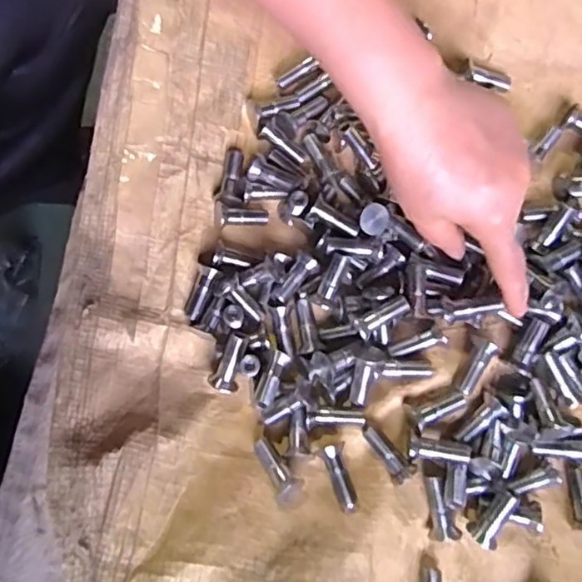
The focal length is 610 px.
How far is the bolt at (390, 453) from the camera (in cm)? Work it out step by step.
Endpoints: (366, 421), (405, 480)
True size ≈ 4.1 cm
Size in the image = √((405 - 366)² + (480 - 421)²) = 71 px
Depth = focal length × true size / size in the image = 610 × 4.1 / 71 = 35.2 cm
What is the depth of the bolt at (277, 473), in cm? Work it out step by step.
Endpoints: (261, 436), (292, 500)
True size ≈ 4.2 cm
Size in the image = √((292 - 261)² + (500 - 436)²) = 71 px
Depth = focal length × true size / size in the image = 610 × 4.2 / 71 = 36.1 cm
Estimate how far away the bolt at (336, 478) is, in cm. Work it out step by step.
Endpoints: (326, 444), (352, 512)
True size ≈ 4.2 cm
Size in the image = √((352 - 326)² + (512 - 444)²) = 73 px
Depth = focal length × true size / size in the image = 610 × 4.2 / 73 = 35.1 cm
